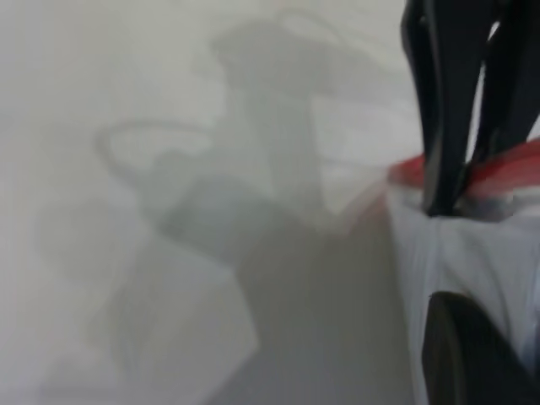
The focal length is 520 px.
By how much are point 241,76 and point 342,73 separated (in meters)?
0.08

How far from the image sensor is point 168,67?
0.31 m

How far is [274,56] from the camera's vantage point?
1.168 ft

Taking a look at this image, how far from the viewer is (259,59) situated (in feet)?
1.14

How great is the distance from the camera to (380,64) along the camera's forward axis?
40.4 cm

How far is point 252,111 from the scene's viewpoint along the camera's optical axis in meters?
0.32

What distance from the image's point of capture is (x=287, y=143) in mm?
310

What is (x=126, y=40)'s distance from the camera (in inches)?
12.05

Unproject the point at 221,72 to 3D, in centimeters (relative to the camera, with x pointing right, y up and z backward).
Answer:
(-3.4, 8.6, -32.6)

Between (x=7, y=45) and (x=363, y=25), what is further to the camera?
(x=363, y=25)

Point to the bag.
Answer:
(401, 180)

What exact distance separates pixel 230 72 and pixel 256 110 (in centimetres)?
3.3

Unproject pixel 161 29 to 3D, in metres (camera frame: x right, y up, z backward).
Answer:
(-0.071, 0.111, -0.322)

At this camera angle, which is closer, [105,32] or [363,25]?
[105,32]

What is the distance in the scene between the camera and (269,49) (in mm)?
358

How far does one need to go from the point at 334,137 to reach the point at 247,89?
0.06 metres

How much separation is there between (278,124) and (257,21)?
0.322ft
